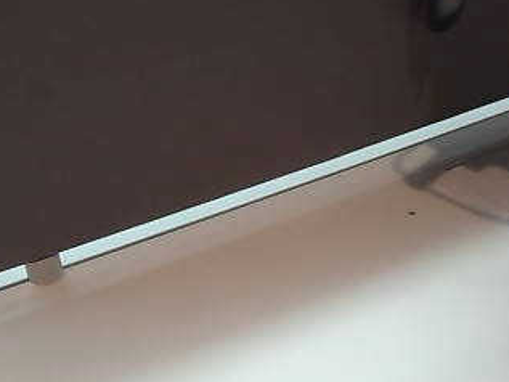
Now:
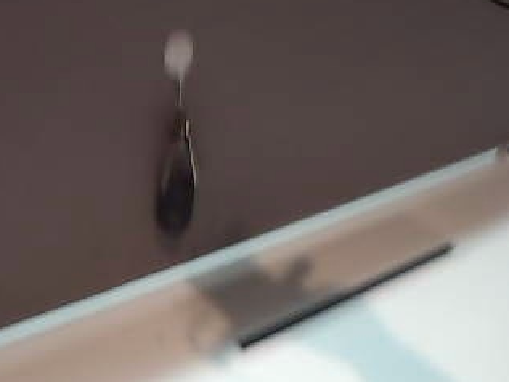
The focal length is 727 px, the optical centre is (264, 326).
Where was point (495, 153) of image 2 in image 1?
out of view
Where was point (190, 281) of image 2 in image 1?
[439, 151]
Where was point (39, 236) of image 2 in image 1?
[260, 63]
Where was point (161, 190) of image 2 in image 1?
[421, 1]
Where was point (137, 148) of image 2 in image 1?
out of view
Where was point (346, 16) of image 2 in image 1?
out of view
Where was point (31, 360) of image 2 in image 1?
[246, 238]
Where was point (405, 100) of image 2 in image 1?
out of view
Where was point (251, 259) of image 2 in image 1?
out of view
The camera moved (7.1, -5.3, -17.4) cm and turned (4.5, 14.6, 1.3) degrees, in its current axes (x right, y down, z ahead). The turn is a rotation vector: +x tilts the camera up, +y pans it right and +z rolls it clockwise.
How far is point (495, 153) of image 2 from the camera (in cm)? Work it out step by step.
In image 1: out of view, so can't triangulate
Estimated depth ≈ 119.6 cm
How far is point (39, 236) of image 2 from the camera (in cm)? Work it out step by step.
In image 1: (260, 63)
Lens distortion: small
Corrected for the turn = (260, 63) rotated by (-4.5, -14.6, -1.3) degrees = (67, 120)
Shift in y = 120 − 236 = -116 px
Pixels from centre = 120 − 326 = -206 px
Depth = (focal length × move down − pixels from centre × move ahead) / shift = (727 × (-5.3) − (-206) × (-17.4)) / (-116) = (-3853.1 − 3584.4) / (-116) = -7437.5 / (-116) = 64.1 cm
